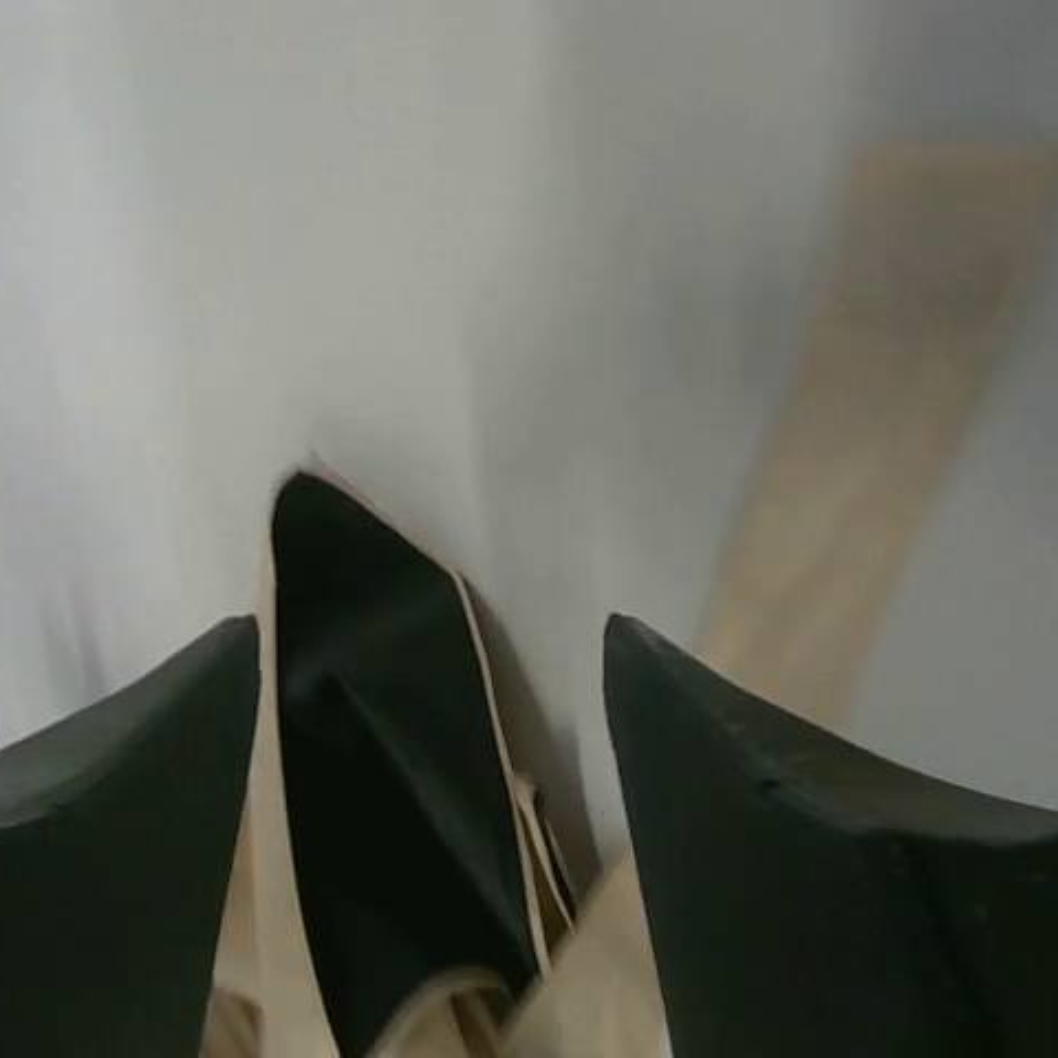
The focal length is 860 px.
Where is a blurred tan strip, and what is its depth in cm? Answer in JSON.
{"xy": [891, 375], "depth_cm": 15.9}
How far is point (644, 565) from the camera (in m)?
0.204
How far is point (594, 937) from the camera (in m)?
0.199
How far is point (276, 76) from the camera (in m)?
0.277
